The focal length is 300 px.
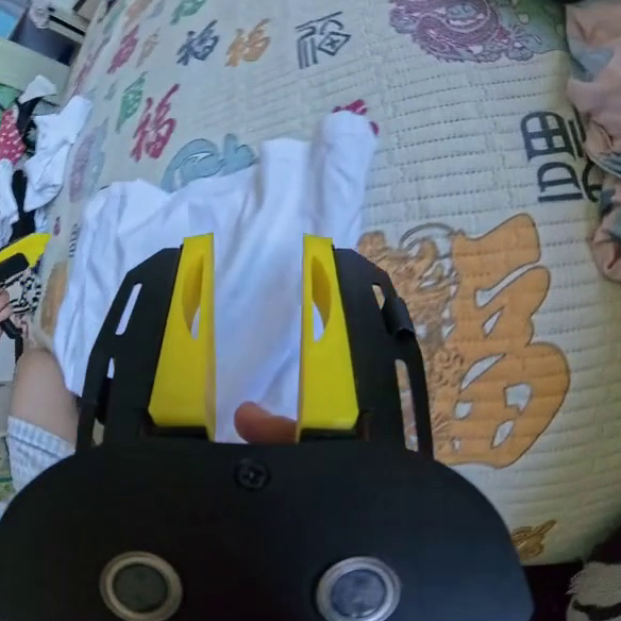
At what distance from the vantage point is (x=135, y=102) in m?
0.36

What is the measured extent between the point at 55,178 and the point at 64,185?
0.04 meters

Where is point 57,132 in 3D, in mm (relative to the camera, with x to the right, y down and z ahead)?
(-599, -406, 459)

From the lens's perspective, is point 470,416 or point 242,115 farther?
point 242,115

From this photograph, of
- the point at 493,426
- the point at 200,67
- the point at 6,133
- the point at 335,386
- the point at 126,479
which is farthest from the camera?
the point at 6,133

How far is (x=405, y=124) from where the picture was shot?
0.20 m

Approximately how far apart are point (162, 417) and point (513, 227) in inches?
8.42

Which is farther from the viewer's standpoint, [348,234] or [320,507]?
[348,234]

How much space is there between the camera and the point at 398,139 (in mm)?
201

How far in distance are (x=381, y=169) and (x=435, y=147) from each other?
0.04 metres

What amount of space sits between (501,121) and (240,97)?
25.5 centimetres

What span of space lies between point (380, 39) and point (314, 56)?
67mm

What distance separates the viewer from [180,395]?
0.07 m

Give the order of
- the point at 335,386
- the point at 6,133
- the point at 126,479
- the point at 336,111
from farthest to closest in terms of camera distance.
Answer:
1. the point at 6,133
2. the point at 336,111
3. the point at 335,386
4. the point at 126,479

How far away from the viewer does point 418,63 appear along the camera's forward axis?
187 mm

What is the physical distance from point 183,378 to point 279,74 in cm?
30.5

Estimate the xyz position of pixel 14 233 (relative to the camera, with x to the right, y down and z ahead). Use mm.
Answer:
(-817, -173, 548)

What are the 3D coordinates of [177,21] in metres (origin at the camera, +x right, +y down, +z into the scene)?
(-0.213, -0.493, 0.322)

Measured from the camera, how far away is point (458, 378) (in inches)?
7.33

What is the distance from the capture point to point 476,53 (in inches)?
6.54

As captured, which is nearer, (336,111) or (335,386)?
(335,386)

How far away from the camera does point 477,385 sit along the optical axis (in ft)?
0.59

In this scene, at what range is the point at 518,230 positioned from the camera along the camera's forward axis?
0.17 m
